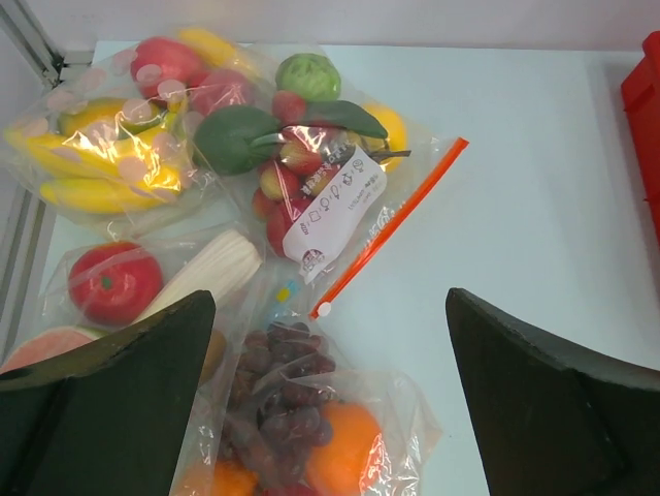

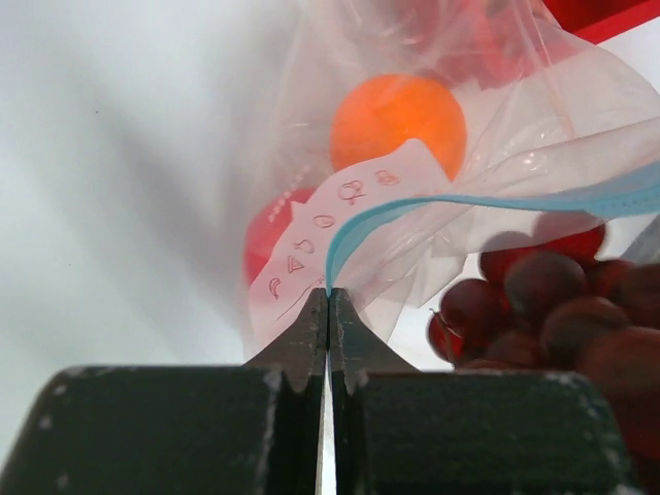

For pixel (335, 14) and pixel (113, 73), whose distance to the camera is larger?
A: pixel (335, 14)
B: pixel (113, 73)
A

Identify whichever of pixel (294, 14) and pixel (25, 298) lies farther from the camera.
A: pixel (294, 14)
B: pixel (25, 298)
A

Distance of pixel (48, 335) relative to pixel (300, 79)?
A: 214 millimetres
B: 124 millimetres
A

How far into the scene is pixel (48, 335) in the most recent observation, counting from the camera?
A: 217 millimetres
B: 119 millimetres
A

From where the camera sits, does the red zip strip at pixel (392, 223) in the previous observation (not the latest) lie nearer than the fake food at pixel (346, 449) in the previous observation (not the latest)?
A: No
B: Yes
A

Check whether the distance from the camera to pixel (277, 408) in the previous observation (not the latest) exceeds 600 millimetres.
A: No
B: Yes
A

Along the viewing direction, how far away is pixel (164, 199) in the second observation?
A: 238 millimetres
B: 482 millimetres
A

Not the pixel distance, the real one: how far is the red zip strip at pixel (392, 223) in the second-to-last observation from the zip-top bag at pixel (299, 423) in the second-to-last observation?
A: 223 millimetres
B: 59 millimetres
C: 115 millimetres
A

